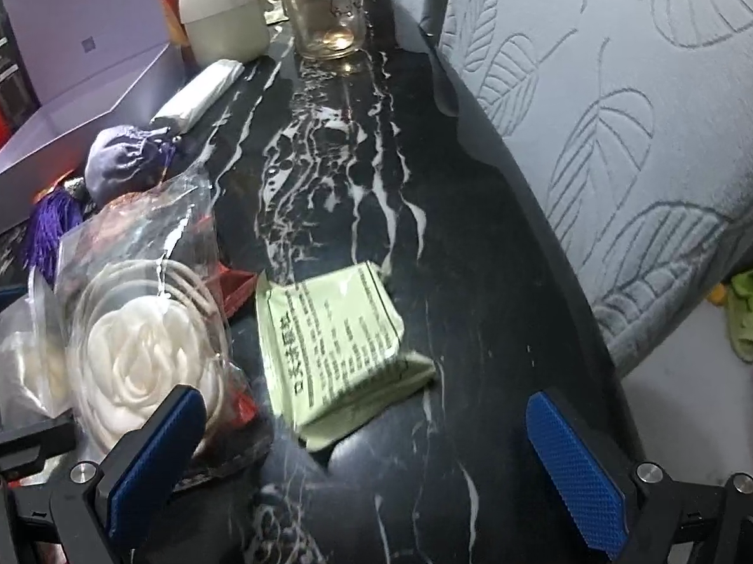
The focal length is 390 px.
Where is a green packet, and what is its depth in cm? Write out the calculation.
Pixel: (340, 348)
Edges: (266, 377), (391, 303)
Apparent size = √((391 − 266)² + (377 − 303)²) = 145 px
True size ≈ 5.1 cm
Distance = focal length × true size ÷ apparent size = 390 × 5.1 ÷ 145 = 13.7 cm
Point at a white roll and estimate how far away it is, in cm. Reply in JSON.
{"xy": [197, 94], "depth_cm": 31.8}
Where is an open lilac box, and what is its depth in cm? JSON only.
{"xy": [76, 43], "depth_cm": 33.3}
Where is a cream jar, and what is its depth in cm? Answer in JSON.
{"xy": [222, 11], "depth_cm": 33.8}
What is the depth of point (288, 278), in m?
0.179
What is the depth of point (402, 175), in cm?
21.8
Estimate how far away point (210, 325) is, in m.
0.133
